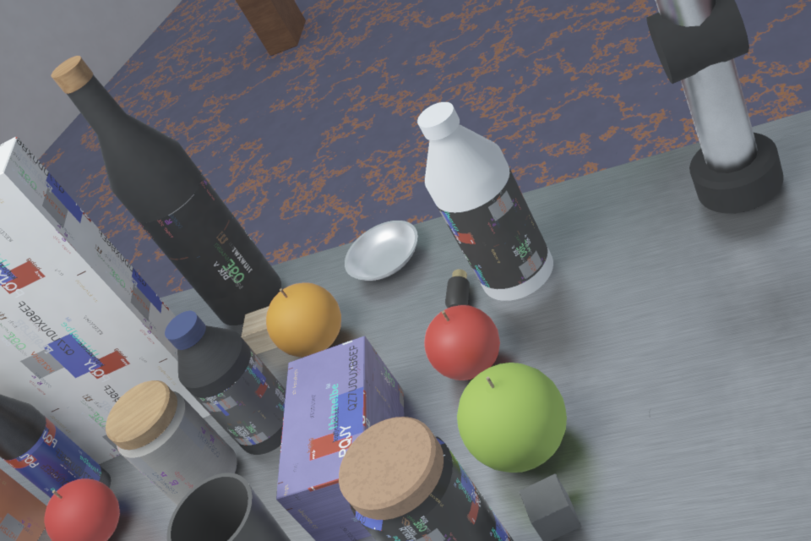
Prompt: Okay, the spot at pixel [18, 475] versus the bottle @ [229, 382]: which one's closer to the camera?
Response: The bottle @ [229, 382].

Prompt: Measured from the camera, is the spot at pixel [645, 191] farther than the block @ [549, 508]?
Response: Yes.

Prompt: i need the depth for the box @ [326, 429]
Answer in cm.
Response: 69.3 centimeters.

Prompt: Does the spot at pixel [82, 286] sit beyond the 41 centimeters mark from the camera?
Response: Yes.

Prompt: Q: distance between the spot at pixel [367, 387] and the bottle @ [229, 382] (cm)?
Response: 12.2 centimeters.

